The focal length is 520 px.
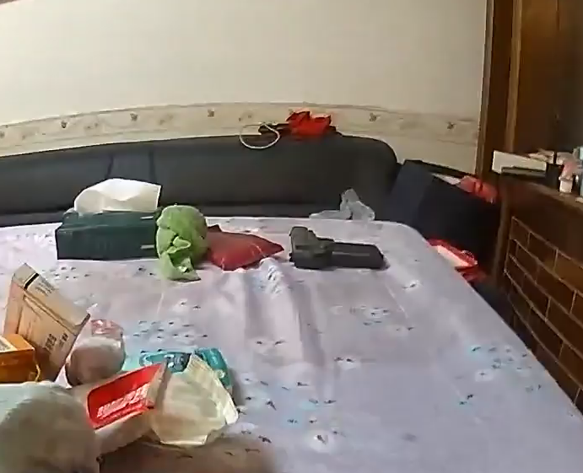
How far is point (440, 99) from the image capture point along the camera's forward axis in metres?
1.93

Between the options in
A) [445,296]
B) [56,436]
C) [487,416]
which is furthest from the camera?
[445,296]

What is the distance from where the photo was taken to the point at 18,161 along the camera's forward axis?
1795 millimetres

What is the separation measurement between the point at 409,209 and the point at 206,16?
42.66 inches

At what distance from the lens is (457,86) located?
191.3 centimetres

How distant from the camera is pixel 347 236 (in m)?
0.80

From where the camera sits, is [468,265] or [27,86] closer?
[468,265]

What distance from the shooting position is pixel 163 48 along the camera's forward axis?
188.6 centimetres

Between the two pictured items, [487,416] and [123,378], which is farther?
[487,416]

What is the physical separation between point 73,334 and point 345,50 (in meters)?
1.82

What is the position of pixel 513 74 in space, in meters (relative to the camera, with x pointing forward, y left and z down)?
(1.417, -0.645, -0.524)

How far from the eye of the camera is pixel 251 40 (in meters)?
1.88

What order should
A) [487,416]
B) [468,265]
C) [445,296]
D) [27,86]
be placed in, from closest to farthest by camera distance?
1. [487,416]
2. [445,296]
3. [468,265]
4. [27,86]

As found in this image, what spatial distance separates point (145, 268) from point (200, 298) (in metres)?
0.13

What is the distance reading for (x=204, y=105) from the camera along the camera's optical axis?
6.356ft

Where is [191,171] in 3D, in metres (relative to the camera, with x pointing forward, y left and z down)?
(1.745, 0.334, -0.230)

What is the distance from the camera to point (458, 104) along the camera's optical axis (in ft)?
6.32

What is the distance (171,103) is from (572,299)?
5.131 feet

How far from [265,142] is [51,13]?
3.515 feet

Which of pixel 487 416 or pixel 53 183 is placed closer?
pixel 487 416

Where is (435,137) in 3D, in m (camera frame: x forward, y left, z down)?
(1.940, -0.544, -0.402)

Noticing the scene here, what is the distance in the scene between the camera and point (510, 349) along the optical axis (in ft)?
1.38

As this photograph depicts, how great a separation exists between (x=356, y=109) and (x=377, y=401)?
67.56 inches
